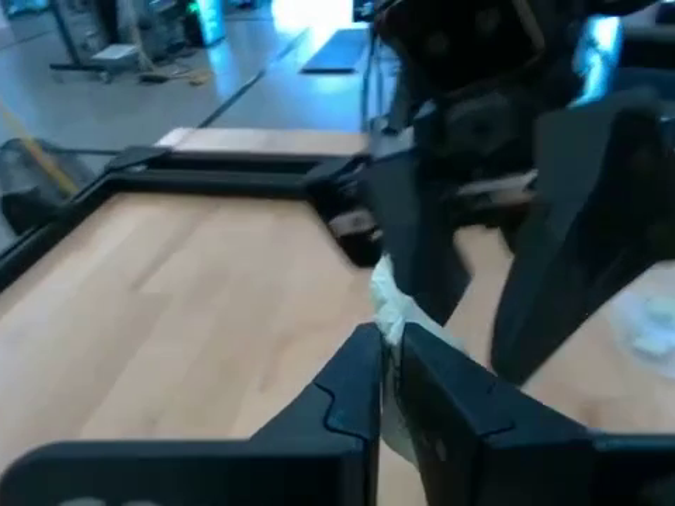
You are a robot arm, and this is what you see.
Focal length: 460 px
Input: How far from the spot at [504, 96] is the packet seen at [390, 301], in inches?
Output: 3.4 inches
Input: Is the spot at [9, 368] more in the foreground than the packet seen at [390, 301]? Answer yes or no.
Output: No
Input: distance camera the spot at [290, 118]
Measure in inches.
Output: 128.9 inches
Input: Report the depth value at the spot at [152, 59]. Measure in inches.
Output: 190.2 inches
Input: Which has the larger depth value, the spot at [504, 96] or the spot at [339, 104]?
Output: The spot at [339, 104]
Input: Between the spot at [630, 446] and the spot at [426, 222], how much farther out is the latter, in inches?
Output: 5.1 inches
